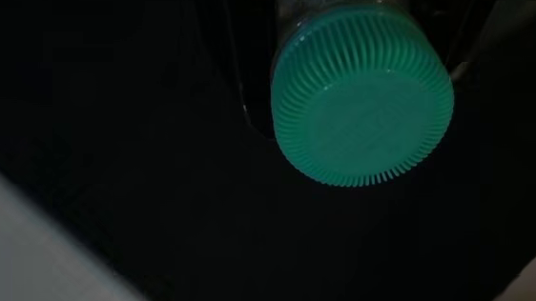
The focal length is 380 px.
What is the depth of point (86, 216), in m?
0.489
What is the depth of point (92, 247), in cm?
49.7
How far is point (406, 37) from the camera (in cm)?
6.3
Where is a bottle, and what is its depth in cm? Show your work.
Position in the image: (362, 93)
Opposite edges: (274, 63), (441, 63)
Apparent size = 441 - 274 = 167 px
Physical size ≈ 3.0 cm
Distance from the camera = focal length · physical size / apparent size = 380 · 3.0 / 167 = 6.8 cm
